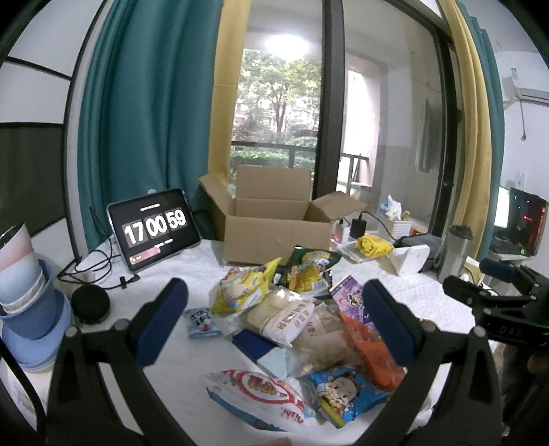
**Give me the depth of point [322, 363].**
About 9 inches

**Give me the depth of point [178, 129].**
About 20 inches

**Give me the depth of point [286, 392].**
About 7 inches

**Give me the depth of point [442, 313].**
About 13 inches

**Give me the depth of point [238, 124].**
About 27 inches

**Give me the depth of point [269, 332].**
About 11 inches

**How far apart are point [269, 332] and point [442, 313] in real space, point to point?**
About 16 inches

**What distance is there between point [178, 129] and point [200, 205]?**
About 9 inches

